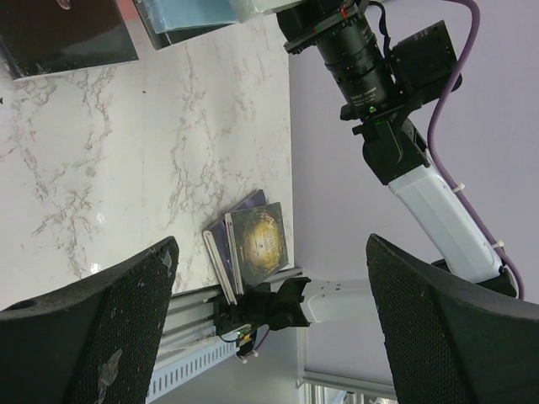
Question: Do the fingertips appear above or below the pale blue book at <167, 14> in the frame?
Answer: Below.

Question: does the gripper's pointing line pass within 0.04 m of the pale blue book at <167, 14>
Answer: No

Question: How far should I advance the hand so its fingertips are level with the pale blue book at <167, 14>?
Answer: 15.0 cm forward.

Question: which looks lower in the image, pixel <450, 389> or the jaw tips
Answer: Pixel <450, 389>.

